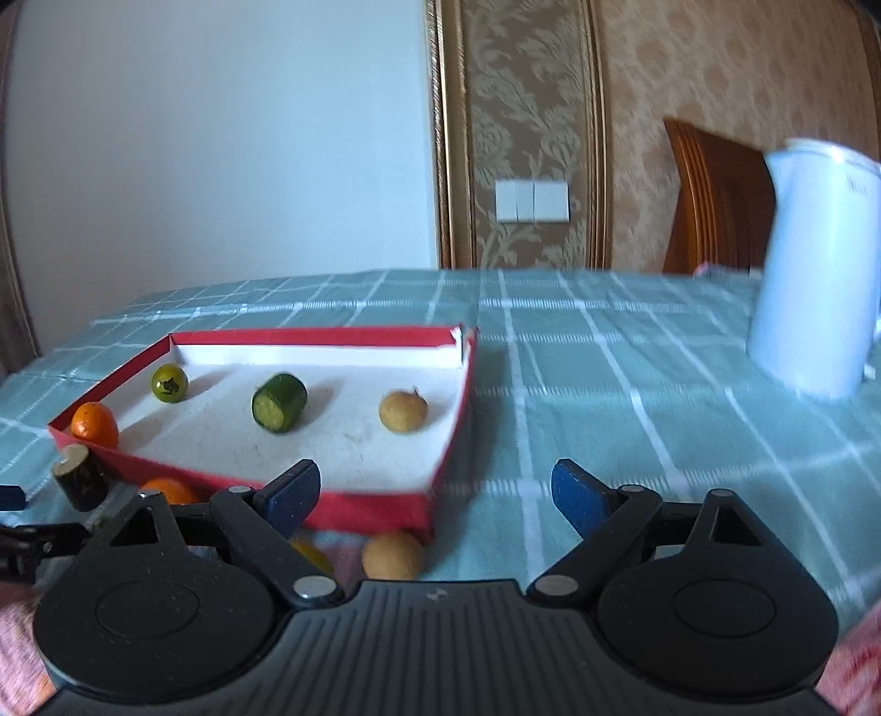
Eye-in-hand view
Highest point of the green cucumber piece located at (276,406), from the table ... 1.2 in
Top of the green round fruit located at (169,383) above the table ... 1.2 in
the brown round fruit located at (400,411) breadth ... 1.2 in
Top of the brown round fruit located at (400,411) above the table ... 1.0 in
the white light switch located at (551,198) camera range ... 32.4 in
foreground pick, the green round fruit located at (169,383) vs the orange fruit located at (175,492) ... the orange fruit
